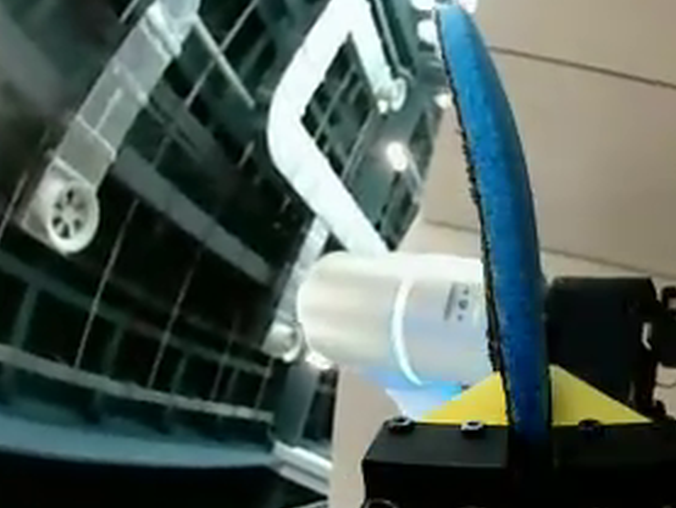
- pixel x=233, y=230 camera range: 7.97 m
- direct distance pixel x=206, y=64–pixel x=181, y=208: 1.97 m
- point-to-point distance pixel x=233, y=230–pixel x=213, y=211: 0.47 m
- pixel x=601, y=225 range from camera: 1.87 m
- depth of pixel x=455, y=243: 2.09 m
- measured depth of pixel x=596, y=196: 1.87 m
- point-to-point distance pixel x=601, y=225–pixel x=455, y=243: 0.61 m
